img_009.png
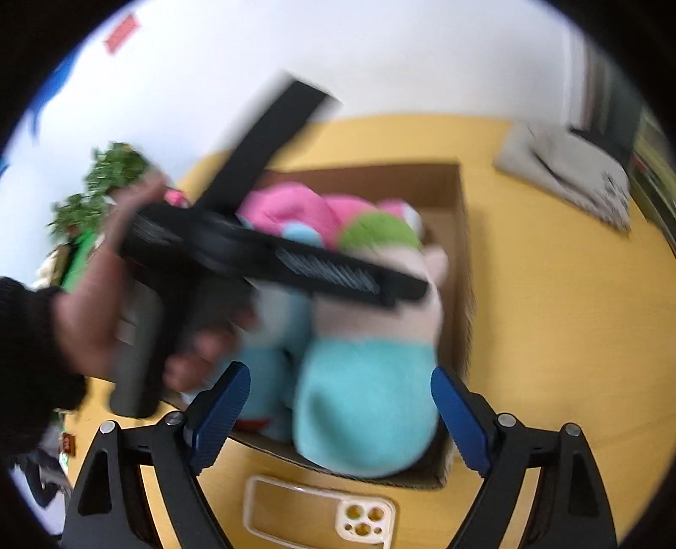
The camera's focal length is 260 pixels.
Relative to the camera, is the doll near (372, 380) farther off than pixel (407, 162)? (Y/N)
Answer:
N
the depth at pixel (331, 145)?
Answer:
about 0.567m
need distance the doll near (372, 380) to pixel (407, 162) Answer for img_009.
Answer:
about 0.287m
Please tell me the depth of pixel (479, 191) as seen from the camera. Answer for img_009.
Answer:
about 0.365m
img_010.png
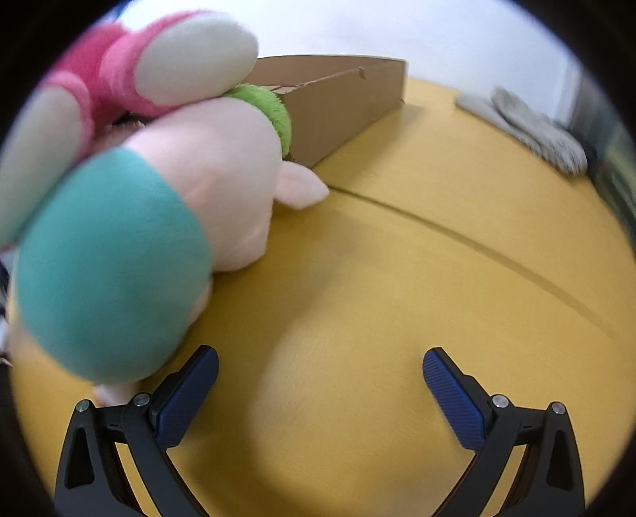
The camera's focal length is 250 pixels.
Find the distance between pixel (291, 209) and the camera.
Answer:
about 0.181m
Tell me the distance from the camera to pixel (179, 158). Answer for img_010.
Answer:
about 0.075m
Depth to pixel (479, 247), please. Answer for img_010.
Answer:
about 0.154m
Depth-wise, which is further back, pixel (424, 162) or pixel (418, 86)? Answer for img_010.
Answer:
pixel (418, 86)
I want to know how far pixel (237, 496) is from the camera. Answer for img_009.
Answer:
about 0.202m
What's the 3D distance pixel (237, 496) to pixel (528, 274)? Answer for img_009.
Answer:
about 0.432m
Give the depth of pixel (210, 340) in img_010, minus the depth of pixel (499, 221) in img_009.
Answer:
-0.197m
